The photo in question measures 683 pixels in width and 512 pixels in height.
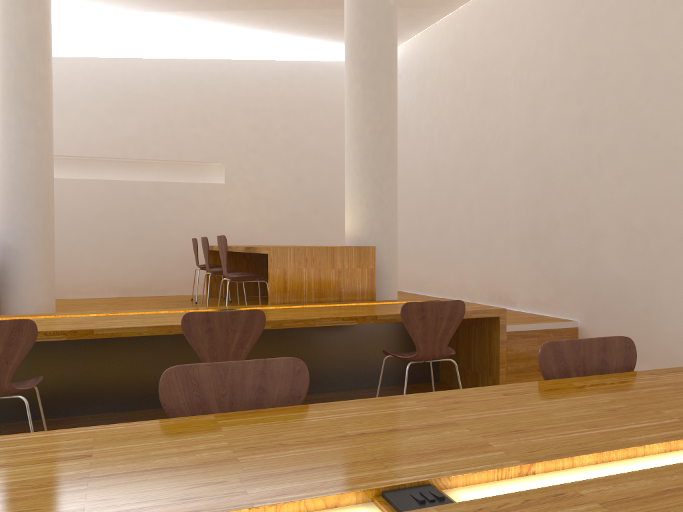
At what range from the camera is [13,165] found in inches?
193

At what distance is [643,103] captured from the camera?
4.15 metres

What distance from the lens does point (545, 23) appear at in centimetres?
510

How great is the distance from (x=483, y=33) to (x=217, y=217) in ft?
12.3

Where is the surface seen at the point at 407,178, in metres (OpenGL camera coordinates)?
(0.85, 1.00, -7.58)

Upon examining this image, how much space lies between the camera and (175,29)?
7170 mm

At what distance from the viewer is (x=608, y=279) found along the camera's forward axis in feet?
14.6

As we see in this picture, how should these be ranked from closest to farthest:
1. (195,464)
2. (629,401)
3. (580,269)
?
(195,464), (629,401), (580,269)

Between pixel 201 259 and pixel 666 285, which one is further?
pixel 201 259

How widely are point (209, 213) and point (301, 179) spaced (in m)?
1.27

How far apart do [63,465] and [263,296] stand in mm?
6022

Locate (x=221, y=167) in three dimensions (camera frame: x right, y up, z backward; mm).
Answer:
(-1545, 1143, -7592)

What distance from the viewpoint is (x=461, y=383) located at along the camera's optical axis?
4000 millimetres

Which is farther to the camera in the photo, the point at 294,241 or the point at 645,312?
the point at 294,241

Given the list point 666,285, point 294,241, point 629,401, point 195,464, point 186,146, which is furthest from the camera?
point 294,241

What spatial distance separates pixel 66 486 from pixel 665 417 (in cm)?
125

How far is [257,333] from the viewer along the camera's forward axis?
9.17ft

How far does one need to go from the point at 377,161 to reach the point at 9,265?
3.18m

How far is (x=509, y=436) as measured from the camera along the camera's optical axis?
48.0 inches

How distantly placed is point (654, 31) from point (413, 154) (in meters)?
3.59

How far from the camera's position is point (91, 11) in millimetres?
6613

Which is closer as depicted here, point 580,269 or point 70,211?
point 580,269

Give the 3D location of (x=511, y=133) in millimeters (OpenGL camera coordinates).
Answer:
(1595, 1157, -5559)
